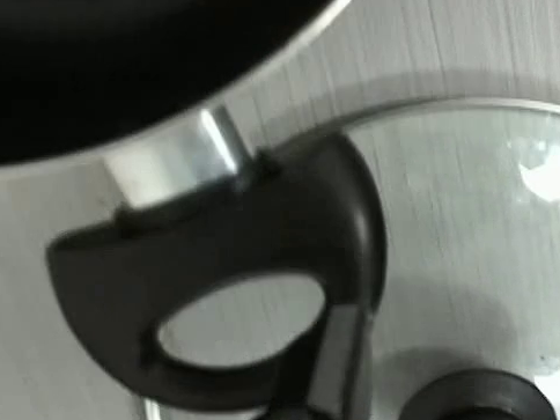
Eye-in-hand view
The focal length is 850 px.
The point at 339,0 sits 17.7 centimeters from the camera.
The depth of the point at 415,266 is 31.6 centimeters.
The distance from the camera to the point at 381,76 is 29.4 centimeters.
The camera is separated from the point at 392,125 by 29.8 centimeters.
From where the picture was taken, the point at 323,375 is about 13.0 centimeters away.
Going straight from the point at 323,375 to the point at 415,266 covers 19.2 centimeters.
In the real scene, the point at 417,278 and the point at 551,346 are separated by 6.1 centimeters, point to point.
